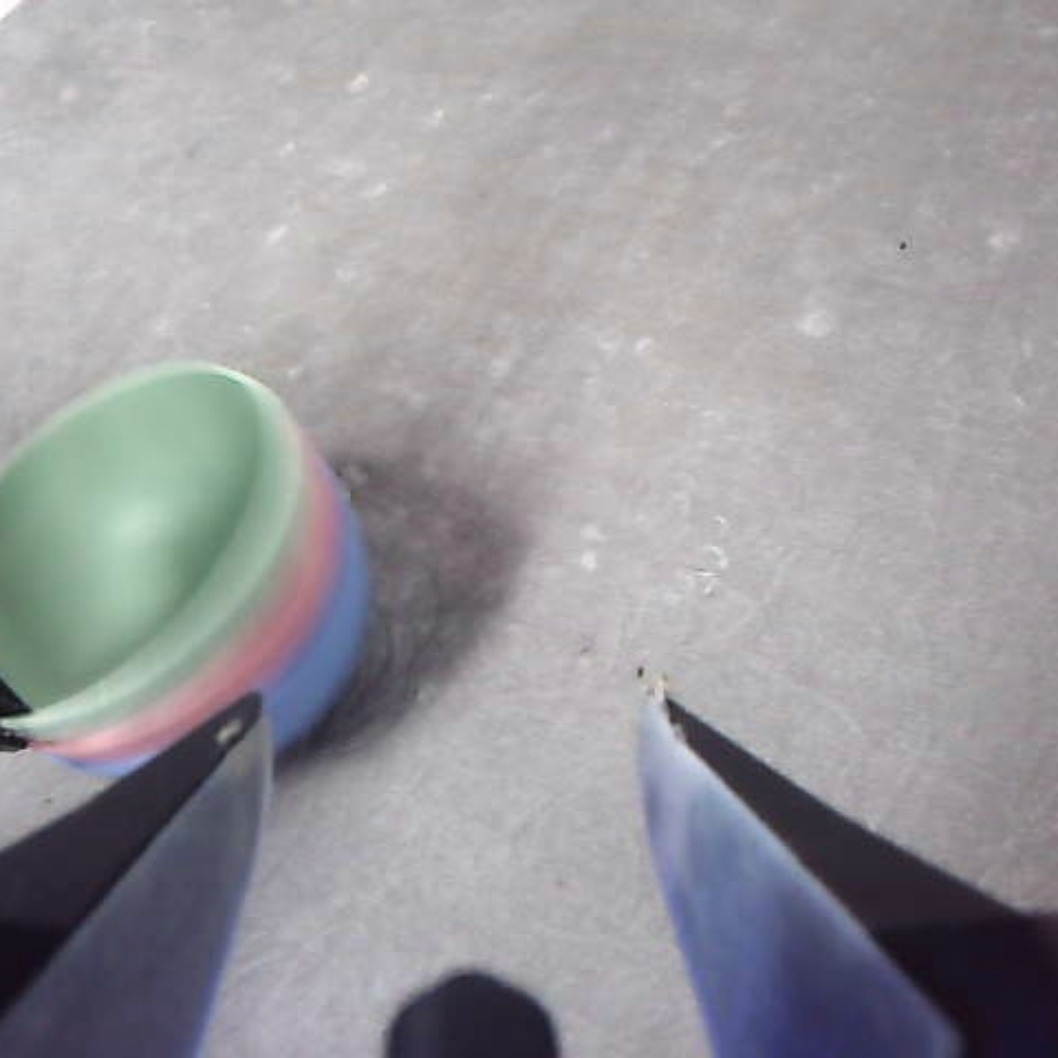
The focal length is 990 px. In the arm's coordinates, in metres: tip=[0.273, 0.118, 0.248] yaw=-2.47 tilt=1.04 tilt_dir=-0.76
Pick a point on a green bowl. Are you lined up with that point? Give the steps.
Green bowl: pixel (133, 534)
Going straight down, the gripper lands at: (624, 1047)
Error right in the image ~ -0.174 m
Error up in the image ~ 0.183 m
Image right, in the arm's axes = (cos(yaw), sin(yaw)) = (cos(-2.47), sin(-2.47)) = (-0.783, -0.622)
Image up, in the arm's axes = (-sin(yaw), cos(yaw)) = (0.622, -0.783)
Move = error right * image right + error up * image up = -0.174 * (-0.783, -0.622) + 0.183 * (0.622, -0.783) = (0.250, -0.035) m
Goal = tip + move = (0.273, 0.118) + (0.250, -0.035) = (0.523, 0.083) m
Distance to move = sqrt(0.250**2 + (-0.035)**2) = 0.252 m
Lined up (within 0.02 m)? 0.252 >= 0.02, so no
